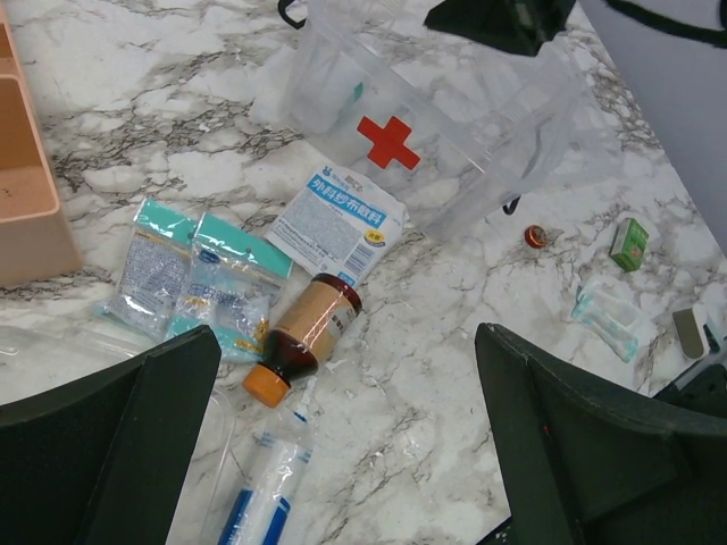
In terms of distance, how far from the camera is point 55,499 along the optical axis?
0.071 m

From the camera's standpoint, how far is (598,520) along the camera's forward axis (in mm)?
75

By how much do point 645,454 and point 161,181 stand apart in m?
0.355

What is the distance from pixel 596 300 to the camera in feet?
1.555

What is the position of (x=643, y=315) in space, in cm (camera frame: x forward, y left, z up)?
(52.0, -32.5, -4.3)

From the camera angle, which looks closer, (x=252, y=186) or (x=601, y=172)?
(x=252, y=186)

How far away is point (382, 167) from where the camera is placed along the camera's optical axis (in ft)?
1.267

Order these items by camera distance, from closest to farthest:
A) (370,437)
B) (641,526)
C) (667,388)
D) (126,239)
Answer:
(641,526)
(126,239)
(370,437)
(667,388)

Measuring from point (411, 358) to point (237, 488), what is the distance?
0.547ft

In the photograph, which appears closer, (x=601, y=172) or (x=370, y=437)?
(x=370, y=437)

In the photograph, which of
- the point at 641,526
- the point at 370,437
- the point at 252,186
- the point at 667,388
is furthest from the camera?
the point at 667,388

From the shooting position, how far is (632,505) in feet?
0.213

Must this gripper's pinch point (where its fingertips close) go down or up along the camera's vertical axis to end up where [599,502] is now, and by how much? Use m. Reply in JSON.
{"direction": "down", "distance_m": 0.019}

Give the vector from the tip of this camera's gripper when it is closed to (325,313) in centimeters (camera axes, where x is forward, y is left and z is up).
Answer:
(16.4, 2.2, -0.6)

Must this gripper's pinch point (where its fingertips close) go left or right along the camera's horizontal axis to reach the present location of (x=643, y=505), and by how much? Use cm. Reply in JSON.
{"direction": "right", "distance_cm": 4.6}

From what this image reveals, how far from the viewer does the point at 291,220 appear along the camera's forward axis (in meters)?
0.354

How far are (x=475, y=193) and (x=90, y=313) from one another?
0.958 ft

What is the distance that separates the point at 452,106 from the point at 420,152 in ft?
0.608

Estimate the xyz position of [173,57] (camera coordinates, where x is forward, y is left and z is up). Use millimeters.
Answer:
(377, 166, 189)

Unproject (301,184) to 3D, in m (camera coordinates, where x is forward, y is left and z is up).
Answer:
(0.390, 0.058, 0.082)

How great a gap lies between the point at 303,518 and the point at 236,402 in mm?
93

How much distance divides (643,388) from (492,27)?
40.6cm

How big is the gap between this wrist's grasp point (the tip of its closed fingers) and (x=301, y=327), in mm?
160

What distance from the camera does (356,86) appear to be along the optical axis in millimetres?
335

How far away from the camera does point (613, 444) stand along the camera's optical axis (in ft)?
0.226

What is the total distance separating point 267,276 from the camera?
340 mm

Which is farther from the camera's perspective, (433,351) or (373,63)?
(433,351)
